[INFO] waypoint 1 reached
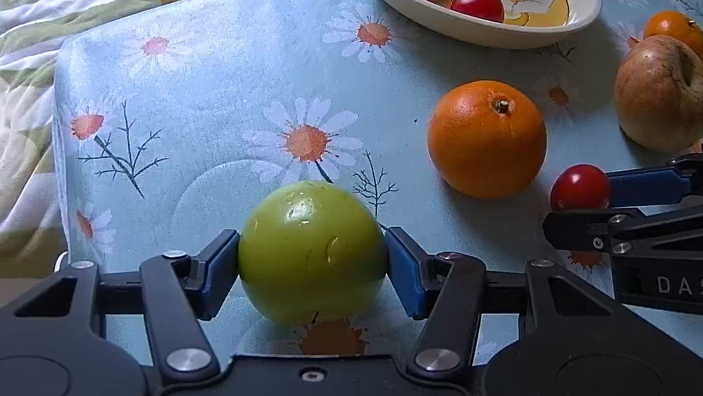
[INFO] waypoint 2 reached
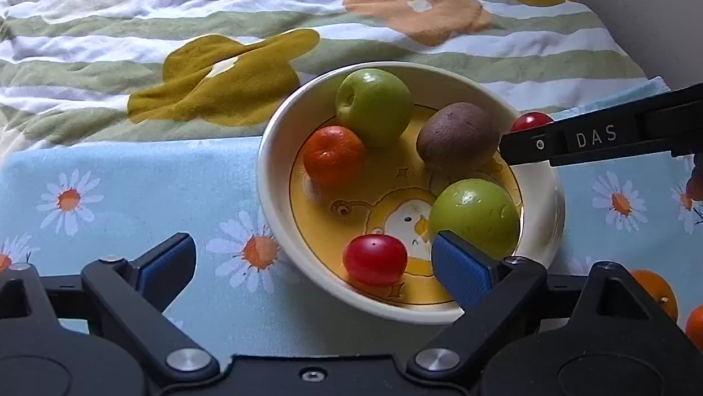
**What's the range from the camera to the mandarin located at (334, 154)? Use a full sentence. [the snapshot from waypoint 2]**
Measured from the camera, the mandarin located at (334, 154) is 256 mm away.

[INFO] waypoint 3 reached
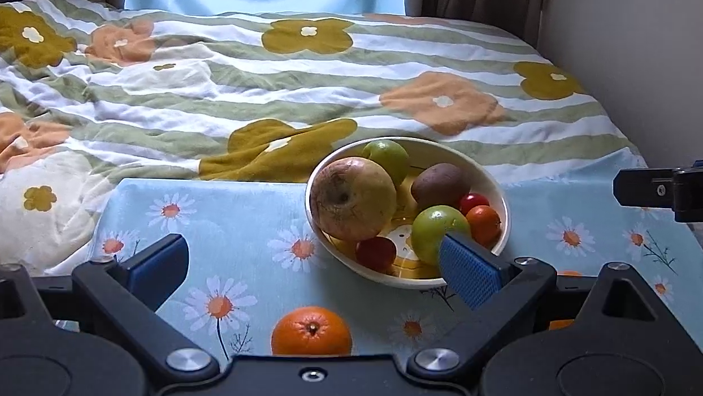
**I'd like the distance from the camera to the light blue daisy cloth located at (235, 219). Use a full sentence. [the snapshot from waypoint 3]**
The depth of the light blue daisy cloth located at (235, 219) is 412 mm.

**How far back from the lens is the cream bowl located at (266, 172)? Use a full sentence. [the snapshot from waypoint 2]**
The cream bowl located at (266, 172) lies at roughly 245 mm from the camera.

